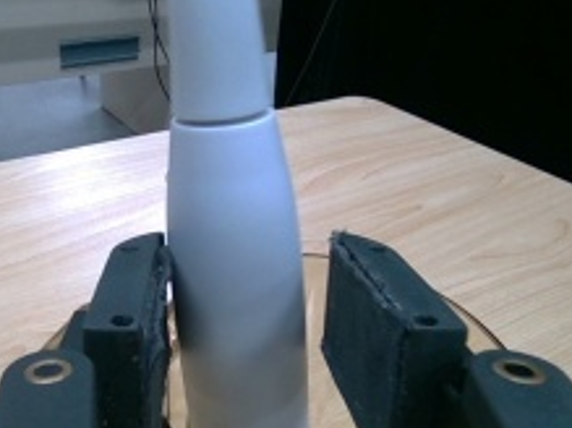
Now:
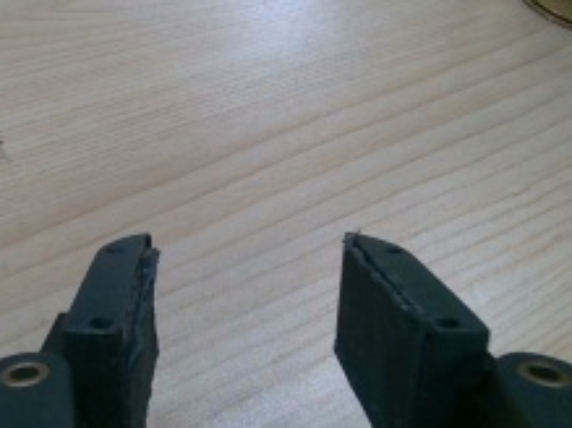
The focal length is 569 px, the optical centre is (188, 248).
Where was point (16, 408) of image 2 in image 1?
on the gripper
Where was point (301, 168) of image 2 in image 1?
out of view
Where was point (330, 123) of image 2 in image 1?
out of view
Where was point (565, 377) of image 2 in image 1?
on the gripper
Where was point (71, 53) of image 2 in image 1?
out of view
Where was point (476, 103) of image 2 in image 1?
out of view
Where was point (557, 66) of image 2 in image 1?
out of view
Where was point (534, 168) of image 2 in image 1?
out of view
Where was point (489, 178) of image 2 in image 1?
out of view
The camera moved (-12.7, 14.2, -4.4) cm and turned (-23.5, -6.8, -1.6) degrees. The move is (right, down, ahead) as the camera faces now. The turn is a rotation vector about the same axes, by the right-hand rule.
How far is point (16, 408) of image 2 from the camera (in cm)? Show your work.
Same point in image 1: it moves with the camera, so can't triangulate
Depth ≈ 6.5 cm
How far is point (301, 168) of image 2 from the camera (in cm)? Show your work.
Same point in image 1: out of view, so can't triangulate
Depth ≈ 18.8 cm
